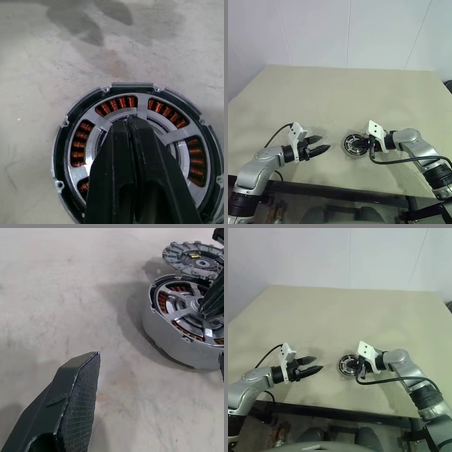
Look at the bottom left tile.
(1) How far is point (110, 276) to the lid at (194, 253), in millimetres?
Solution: 90 millimetres
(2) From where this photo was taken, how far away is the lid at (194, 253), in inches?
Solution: 9.4 inches
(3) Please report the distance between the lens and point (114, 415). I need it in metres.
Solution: 0.141 metres
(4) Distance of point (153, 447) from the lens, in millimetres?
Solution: 132 millimetres
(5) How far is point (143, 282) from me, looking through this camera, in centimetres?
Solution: 24.3 centimetres
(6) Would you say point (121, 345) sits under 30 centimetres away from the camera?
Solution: yes
